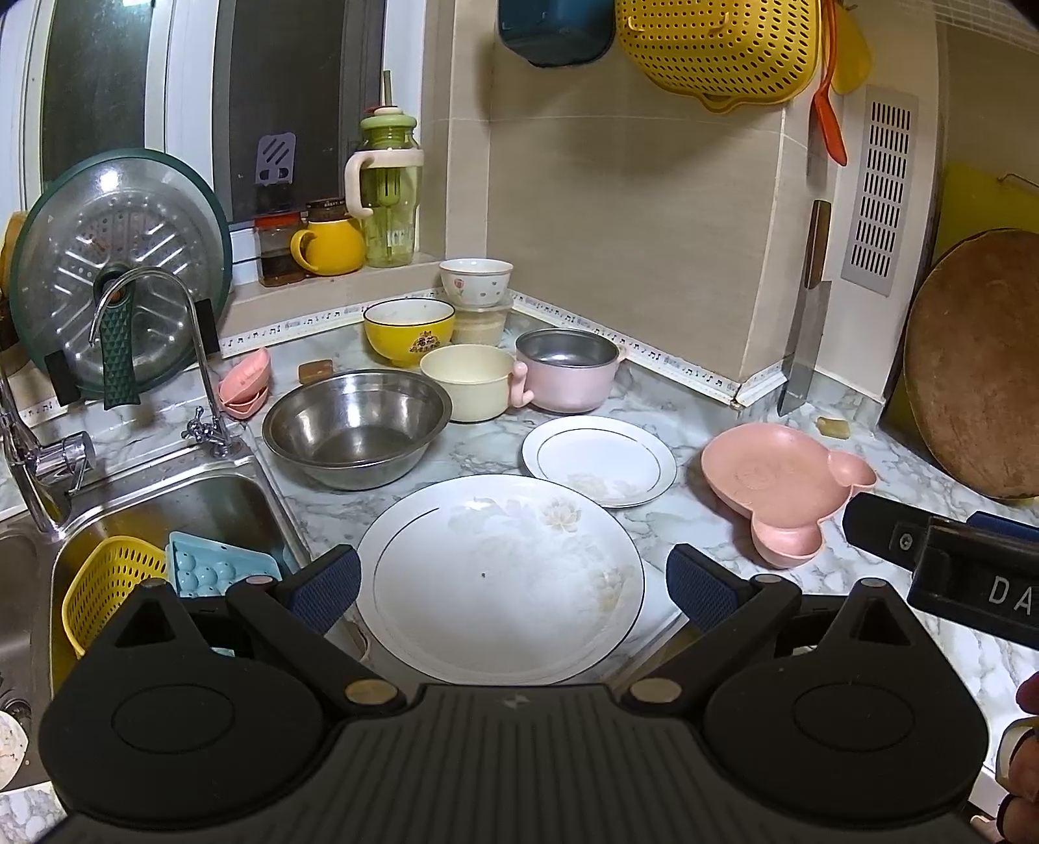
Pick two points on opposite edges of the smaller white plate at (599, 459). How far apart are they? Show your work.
True size ≈ 15.5 cm
Edge pixels: (534, 429), (669, 488)
Apparent size = √((669 - 534)² + (488 - 429)²) = 147 px
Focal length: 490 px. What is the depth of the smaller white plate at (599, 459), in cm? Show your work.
Depth = focal length × true size / apparent size = 490 × 15.5 / 147 = 51.7 cm
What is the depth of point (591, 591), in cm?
33.1
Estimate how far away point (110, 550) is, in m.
0.375
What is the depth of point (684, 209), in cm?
48.9
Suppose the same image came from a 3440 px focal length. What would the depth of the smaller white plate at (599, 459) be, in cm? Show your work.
Depth = focal length × true size / apparent size = 3440 × 15.5 / 147 = 362.7 cm
